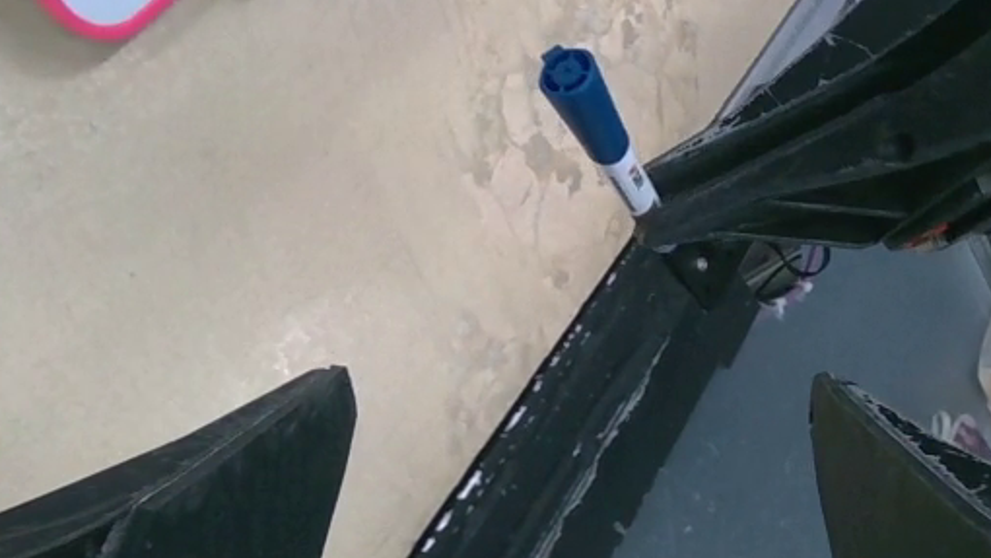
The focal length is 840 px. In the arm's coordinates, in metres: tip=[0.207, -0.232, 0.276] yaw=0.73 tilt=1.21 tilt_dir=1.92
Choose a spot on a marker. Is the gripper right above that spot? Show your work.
Marker: at (570, 78)
Spot straight below the gripper: (125, 409)
Error right in the picture ≈ -0.001 m
Error up in the picture ≈ 0.059 m
Picture right, in the arm's axes = (cos(yaw), sin(yaw)) = (cos(0.73), sin(0.73)) = (0.745, 0.667)
Picture up, in the arm's axes = (-sin(yaw), cos(yaw)) = (-0.667, 0.745)
Move = error right × picture right + error up × picture up = -0.001 × (0.745, 0.667) + 0.059 × (-0.667, 0.745) = (-0.040, 0.043) m
Target = tip + move = (0.207, -0.232) + (-0.040, 0.043) = (0.167, -0.189) m
Distance to move = √((-0.040)² + 0.043²) = 0.059 m
Lined up (within 0.02 m)? 0.059 ≥ 0.02, so no
